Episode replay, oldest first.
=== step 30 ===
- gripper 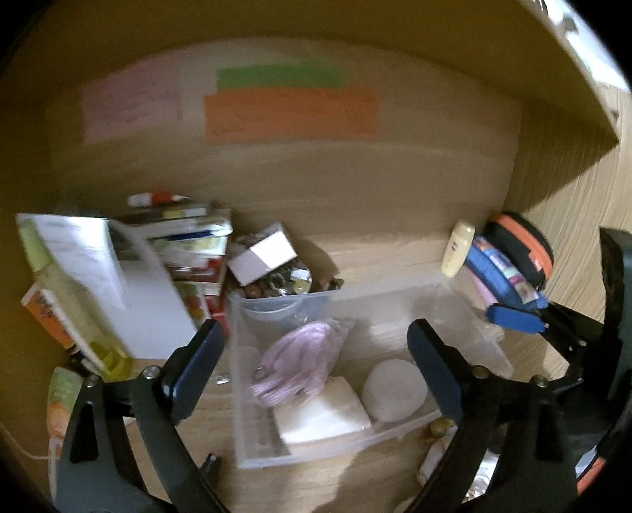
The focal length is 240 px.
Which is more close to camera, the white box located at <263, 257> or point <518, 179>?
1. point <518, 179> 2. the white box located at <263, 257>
2

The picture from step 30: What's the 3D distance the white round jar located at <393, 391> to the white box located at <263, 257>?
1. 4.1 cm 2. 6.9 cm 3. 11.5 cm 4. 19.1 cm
4

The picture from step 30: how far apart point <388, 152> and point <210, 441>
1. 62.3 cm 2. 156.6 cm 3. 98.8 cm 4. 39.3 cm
4

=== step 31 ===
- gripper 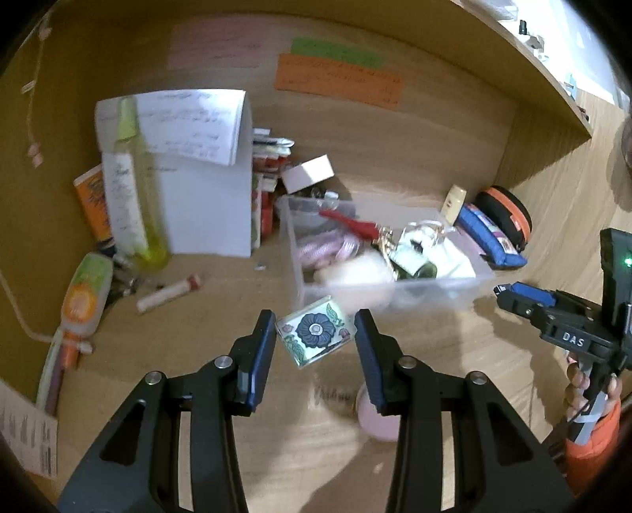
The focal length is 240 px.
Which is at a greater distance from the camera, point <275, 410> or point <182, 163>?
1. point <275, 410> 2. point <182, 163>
2

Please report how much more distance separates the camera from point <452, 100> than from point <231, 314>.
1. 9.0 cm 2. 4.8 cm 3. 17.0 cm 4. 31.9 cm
1

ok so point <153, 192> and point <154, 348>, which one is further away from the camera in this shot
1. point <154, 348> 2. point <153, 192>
2

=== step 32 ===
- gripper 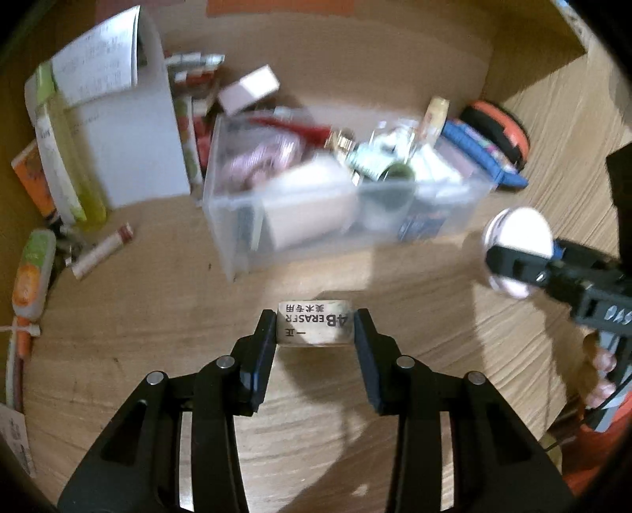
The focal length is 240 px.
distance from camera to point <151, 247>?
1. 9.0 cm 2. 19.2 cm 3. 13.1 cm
2

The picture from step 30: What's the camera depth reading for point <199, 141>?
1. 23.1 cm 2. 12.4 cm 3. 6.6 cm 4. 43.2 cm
1

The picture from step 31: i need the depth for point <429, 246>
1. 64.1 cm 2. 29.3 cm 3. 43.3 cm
2

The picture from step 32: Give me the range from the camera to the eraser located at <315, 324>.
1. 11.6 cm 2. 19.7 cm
1

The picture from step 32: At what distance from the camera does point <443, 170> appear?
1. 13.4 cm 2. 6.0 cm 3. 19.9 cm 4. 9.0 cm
3

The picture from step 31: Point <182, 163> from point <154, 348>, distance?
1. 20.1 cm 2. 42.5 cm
1

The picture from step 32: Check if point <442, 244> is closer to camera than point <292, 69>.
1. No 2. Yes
2

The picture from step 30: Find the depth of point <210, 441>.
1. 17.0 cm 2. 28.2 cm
1

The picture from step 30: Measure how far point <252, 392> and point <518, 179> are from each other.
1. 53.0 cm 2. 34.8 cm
1

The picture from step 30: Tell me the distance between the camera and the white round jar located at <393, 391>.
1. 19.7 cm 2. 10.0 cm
1

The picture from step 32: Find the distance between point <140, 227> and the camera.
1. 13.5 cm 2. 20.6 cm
2

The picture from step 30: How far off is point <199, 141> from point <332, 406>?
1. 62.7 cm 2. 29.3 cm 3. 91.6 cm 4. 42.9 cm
2

